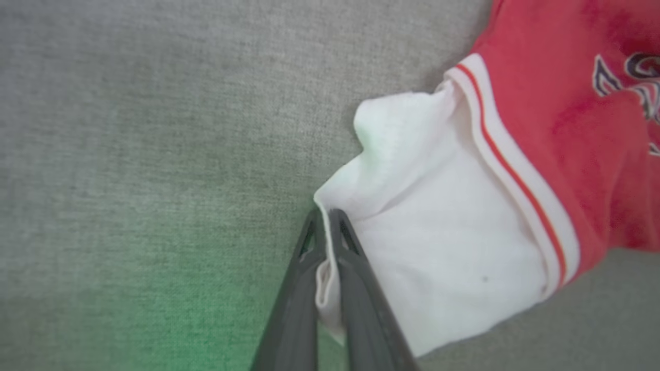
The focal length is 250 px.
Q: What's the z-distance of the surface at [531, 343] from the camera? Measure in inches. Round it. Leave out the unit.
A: 5
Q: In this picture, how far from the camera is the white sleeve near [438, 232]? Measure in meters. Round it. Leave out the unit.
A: 0.10
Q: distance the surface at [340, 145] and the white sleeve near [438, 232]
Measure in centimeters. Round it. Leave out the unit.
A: 5
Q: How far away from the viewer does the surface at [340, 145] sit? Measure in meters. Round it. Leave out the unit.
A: 0.10
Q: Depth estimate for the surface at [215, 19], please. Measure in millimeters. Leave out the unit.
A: 89
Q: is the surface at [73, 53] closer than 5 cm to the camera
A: No
